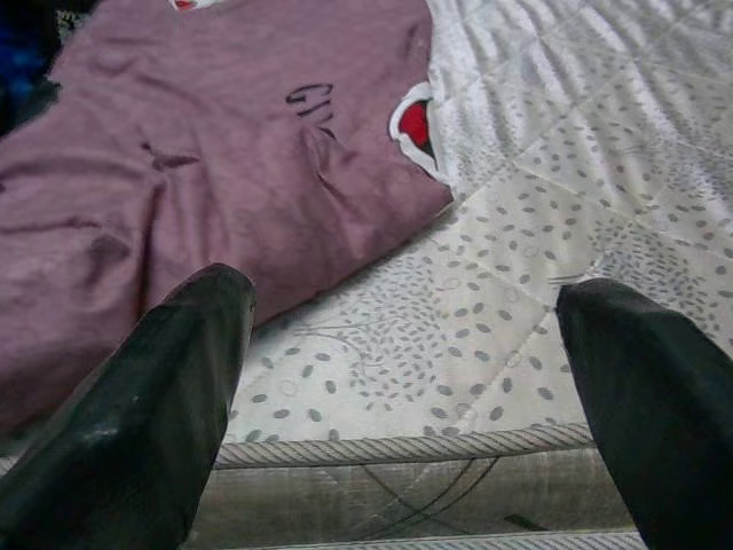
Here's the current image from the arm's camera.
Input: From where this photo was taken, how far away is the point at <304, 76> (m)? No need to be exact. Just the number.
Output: 0.44
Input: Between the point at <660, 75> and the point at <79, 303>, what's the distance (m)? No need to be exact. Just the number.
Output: 0.49
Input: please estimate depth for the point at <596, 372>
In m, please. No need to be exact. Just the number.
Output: 0.09
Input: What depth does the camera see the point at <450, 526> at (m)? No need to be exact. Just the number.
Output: 0.25
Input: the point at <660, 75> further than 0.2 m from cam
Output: Yes.
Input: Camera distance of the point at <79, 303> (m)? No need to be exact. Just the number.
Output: 0.21
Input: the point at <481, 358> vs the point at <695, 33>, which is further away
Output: point at <695, 33>
